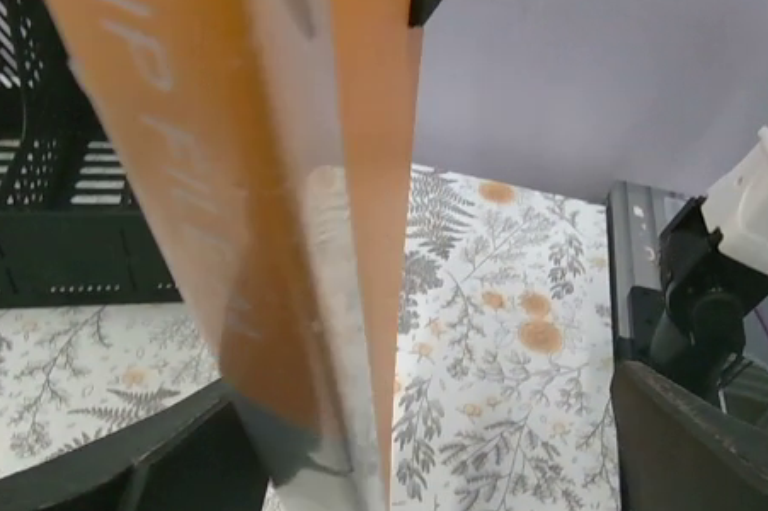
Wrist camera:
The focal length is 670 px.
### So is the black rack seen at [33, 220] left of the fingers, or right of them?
left

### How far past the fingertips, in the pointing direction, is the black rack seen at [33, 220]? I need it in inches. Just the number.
9.8

